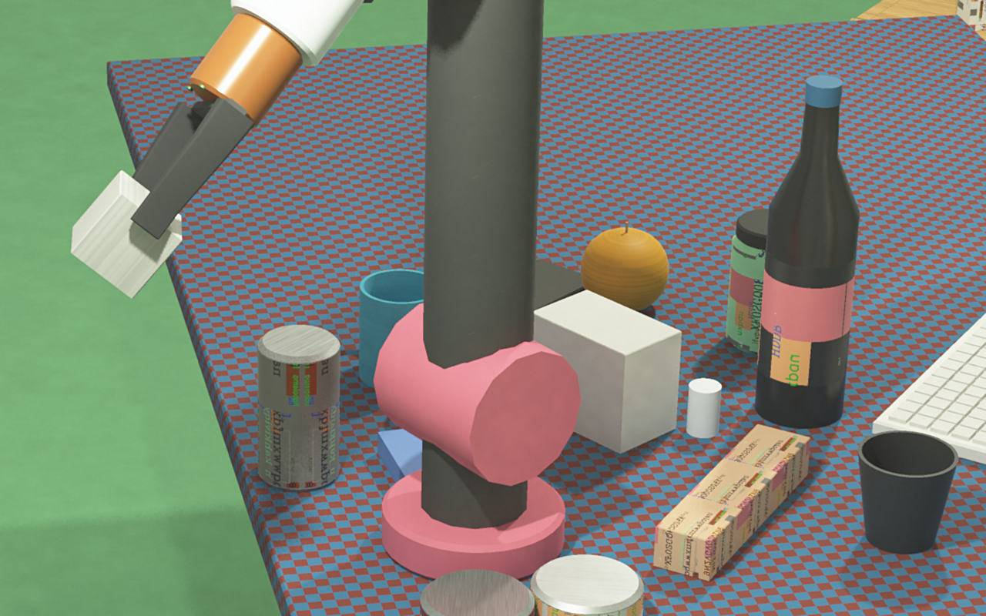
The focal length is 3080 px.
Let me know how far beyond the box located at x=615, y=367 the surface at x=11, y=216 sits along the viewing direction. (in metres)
2.24 m.

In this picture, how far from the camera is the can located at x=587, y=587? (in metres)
2.30 m.

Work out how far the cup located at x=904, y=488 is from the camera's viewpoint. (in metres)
2.39 m.

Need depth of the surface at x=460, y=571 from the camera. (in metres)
2.31 m.

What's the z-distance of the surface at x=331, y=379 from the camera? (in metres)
2.46 m.

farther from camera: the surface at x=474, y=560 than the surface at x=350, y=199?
No.

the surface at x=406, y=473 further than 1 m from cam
Yes.

